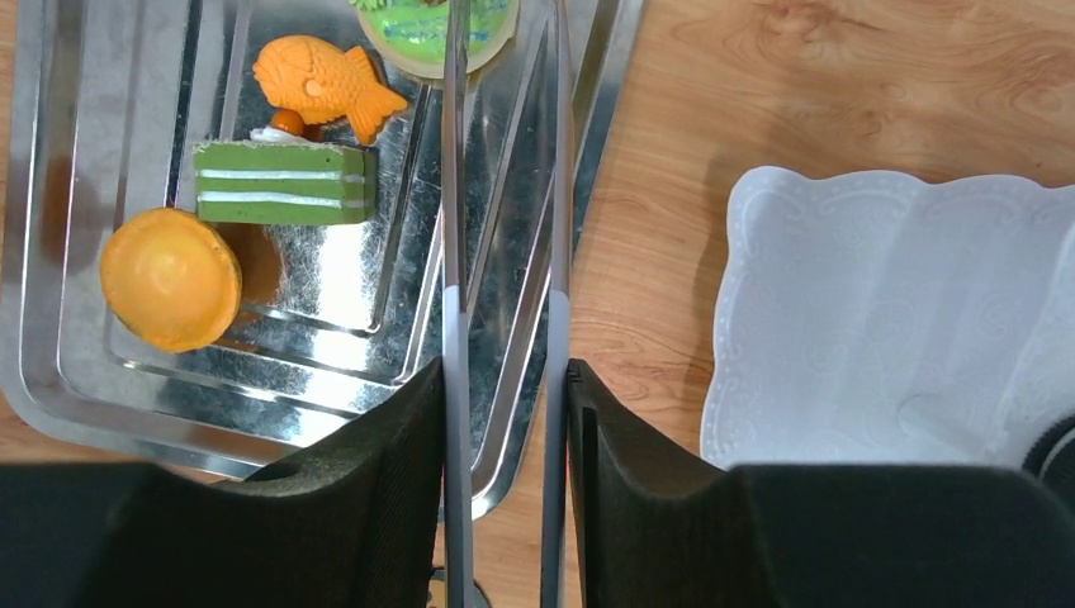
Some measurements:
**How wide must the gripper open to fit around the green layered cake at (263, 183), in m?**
~0.033 meters

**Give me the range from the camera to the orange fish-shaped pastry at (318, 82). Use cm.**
~23.2 centimeters

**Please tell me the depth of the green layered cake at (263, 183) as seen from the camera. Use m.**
~0.228 meters

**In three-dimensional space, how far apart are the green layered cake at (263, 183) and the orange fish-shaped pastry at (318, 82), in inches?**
~1.9 inches

